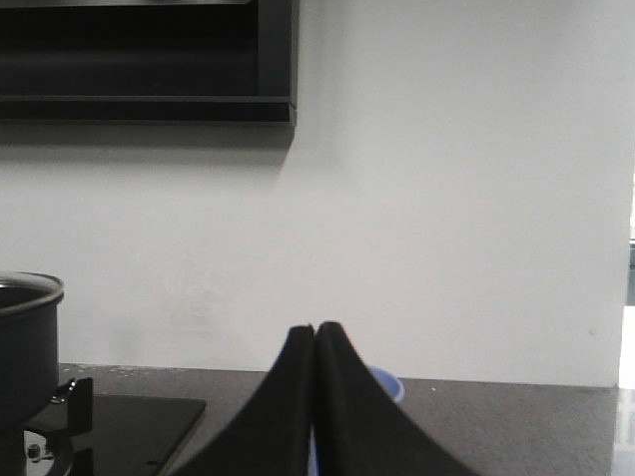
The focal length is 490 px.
Operator: Tell me if point (437, 140) is farther away than point (175, 437). Reply YES or NO.
Robot: YES
Operator: Need depth of point (597, 112) from the camera. [cm] Round it.
Robot: 56
Operator: Please estimate how far point (597, 112) lies from point (503, 221). [cm] Round it.
Robot: 16
Operator: In this picture, how far from the camera is point (92, 148)? [cm] Round it.
Robot: 59
Operator: distance camera point (511, 347)
[cm] Round it.
Robot: 60
Operator: distance from camera to point (348, 157)? [cm] Round it.
Robot: 59
